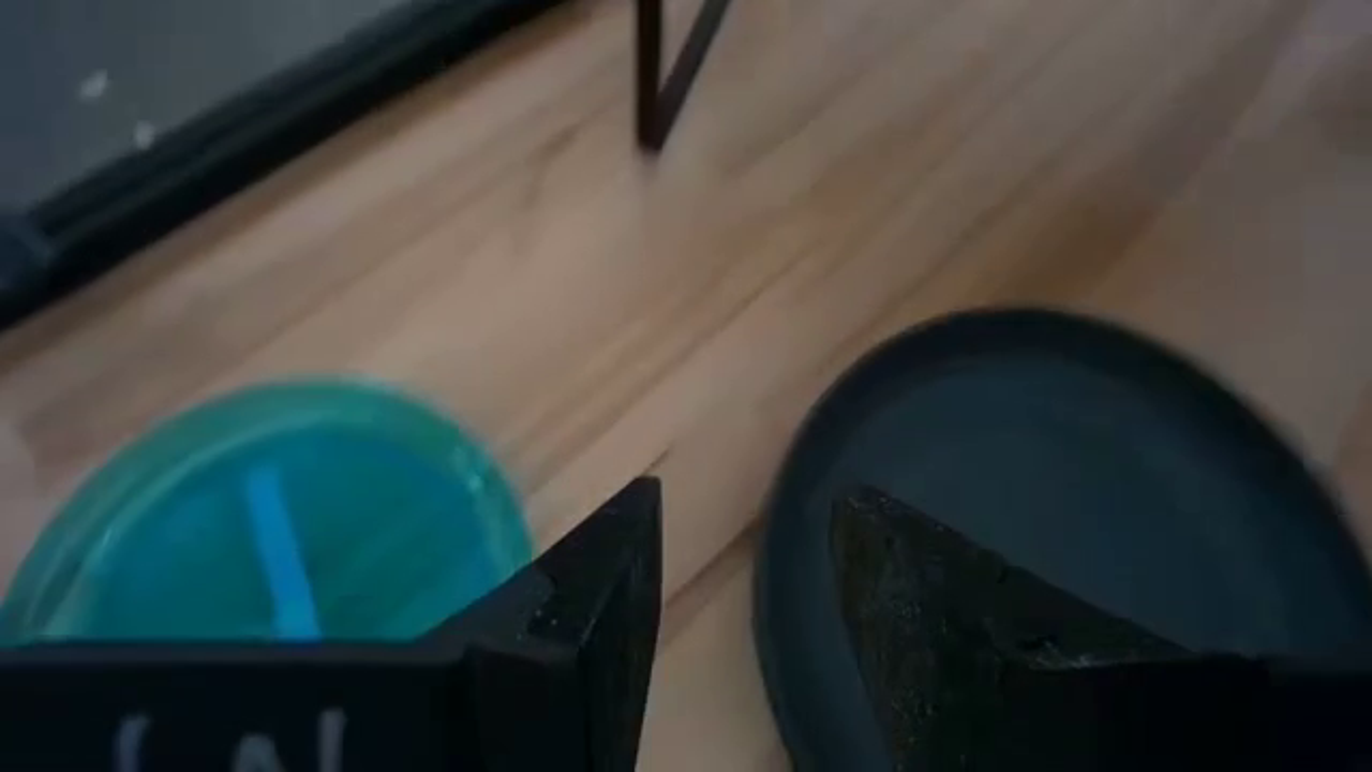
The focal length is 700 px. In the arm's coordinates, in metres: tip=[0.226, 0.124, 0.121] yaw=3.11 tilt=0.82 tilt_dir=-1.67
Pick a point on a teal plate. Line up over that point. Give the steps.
Teal plate: at (281, 515)
Going straight down, the gripper lands at: (693, 632)
Offset right in the image ≈ -0.137 m
Offset up in the image ≈ 0.035 m
Image right, in the arm's axes = (cos(yaw), sin(yaw)) = (cos(3.11), sin(3.11)) = (-1.000, 0.032)
Image up, in the arm's axes = (-sin(yaw), cos(yaw)) = (-0.032, -1.000)
Move = offset right × image right + offset up × image up = -0.137 × (-1.000, 0.032) + 0.035 × (-0.032, -1.000) = (0.136, -0.039) m
Target = tip + move = (0.226, 0.124) + (0.136, -0.039) = (0.362, 0.085) m
Distance to move = √(0.136² + (-0.039)²) = 0.141 m
Lined up already (within 0.02 m)? 0.141 ≥ 0.02, so no
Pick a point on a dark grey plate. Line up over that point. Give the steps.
Dark grey plate: at (1051, 494)
Going straight down, the gripper lands at: (693, 632)
Offset right in the image ≈ 0.123 m
Offset up in the image ≈ 0.044 m
Image right, in the arm's axes = (cos(yaw), sin(yaw)) = (cos(3.11), sin(3.11)) = (-1.000, 0.032)
Image up, in the arm's axes = (-sin(yaw), cos(yaw)) = (-0.032, -1.000)
Move = offset right × image right + offset up × image up = 0.123 × (-1.000, 0.032) + 0.044 × (-0.032, -1.000) = (-0.124, -0.040) m
Target = tip + move = (0.226, 0.124) + (-0.124, -0.040) = (0.102, 0.084) m
Distance to move = √((-0.124)² + (-0.040)²) = 0.130 m
Lined up already (within 0.02 m)? 0.130 ≥ 0.02, so no
